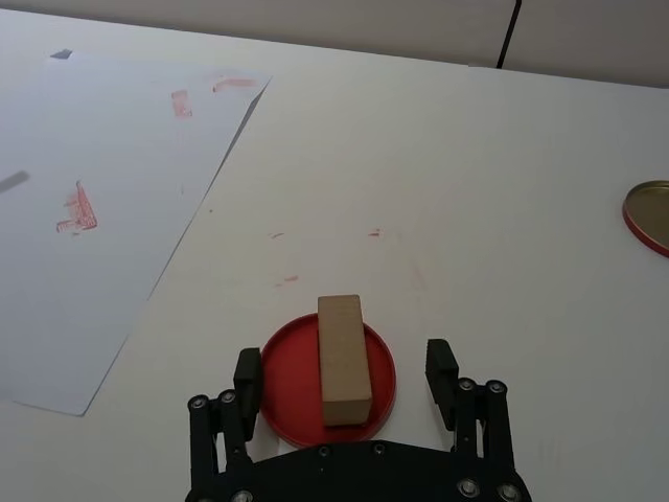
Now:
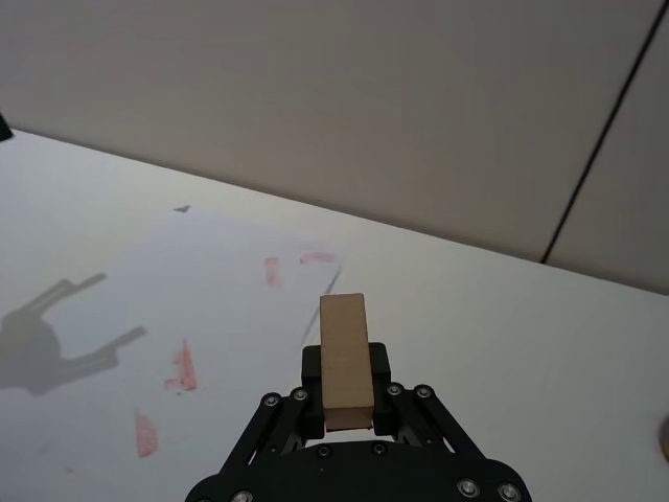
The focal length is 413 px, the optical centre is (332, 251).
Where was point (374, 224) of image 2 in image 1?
[298, 46]
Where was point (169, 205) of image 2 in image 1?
[46, 52]
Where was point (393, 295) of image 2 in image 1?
[324, 111]
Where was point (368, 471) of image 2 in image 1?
on the gripper
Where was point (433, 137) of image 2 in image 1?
out of view
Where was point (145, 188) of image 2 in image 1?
[11, 36]
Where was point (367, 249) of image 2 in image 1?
[291, 71]
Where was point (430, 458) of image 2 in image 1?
on the gripper
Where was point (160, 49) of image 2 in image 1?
out of view
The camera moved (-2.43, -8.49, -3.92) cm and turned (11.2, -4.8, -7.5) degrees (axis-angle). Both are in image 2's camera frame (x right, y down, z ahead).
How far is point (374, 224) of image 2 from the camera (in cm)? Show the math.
In image 1: (298, 46)
Lens distortion: small
Without the rotation = (298, 46) rotated by (-11.2, 4.8, 7.5) degrees = (354, 139)
Shift in y = 139 − 224 = -85 px
Pixels from centre = 139 − 251 = -112 px
Depth = (focal length × move down − pixels from centre × move ahead) / shift = (413 × (-8.49) − (-112) × (-3.92)) / (-85) = (-3506.37 − 439.04) / (-85) = -3945.41 / (-85) = 46.4 cm
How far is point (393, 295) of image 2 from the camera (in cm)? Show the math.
In image 1: (324, 111)
Lens distortion: small
Without the rotation = (324, 111) rotated by (-11.2, 4.8, 7.5) degrees = (371, 198)
Shift in y = 198 − 295 = -97 px
Pixels from centre = 198 − 251 = -53 px
Depth = (focal length × move down − pixels from centre × move ahead) / shift = (413 × (-8.49) − (-53) × (-3.92)) / (-97) = (-3506.37 − 207.76) / (-97) = -3714.13 / (-97) = 38.3 cm
